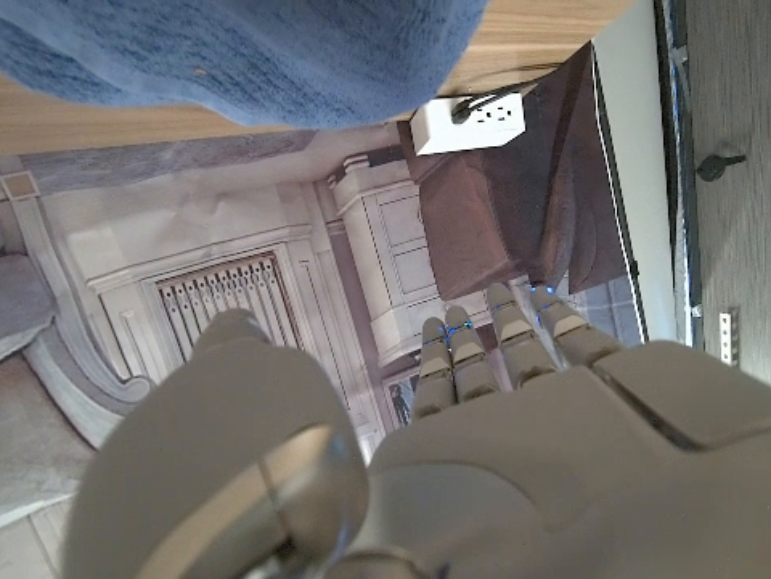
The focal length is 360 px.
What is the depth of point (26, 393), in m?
0.402
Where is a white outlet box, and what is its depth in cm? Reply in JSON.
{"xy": [495, 123], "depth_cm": 46.7}
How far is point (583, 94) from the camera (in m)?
0.578
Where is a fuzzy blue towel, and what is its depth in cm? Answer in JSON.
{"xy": [214, 53], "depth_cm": 15.0}
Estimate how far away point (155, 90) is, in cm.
15.3
